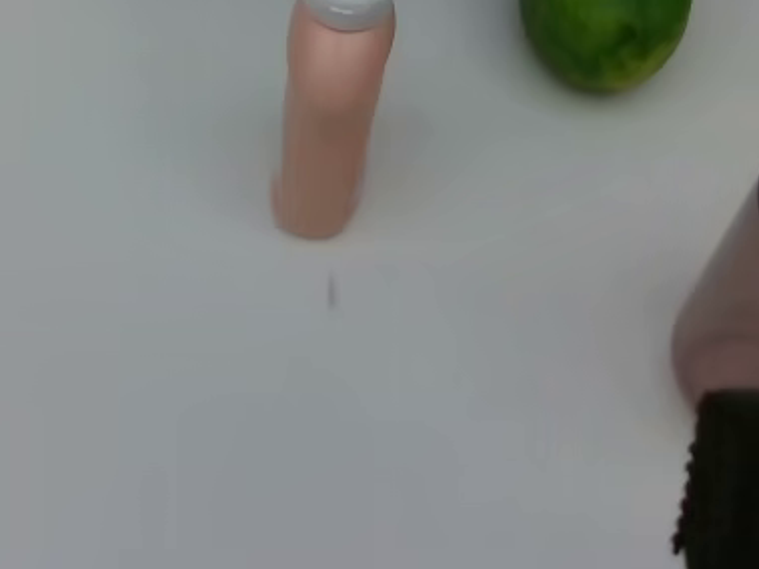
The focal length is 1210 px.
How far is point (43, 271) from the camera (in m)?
0.42
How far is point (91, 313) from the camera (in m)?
0.41
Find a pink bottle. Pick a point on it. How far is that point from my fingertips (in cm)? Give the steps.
Where the fingertips would meet: at (290, 436), depth ≈ 12.4 cm
Pink bottle: at (341, 21), depth ≈ 35.2 cm
Ahead = object depth - fingertip depth = 35.2 - 12.4 = 22.8 cm
Right of the fingertips ≈ 2.1 cm
Down from the fingertips ≈ -6.5 cm
Distance = sqrt(ahead^2 + right^2 + down^2) = sqrt(22.8^2 + 2.1^2 + (-6.5)^2) = 23.8 cm
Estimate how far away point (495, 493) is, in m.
0.38
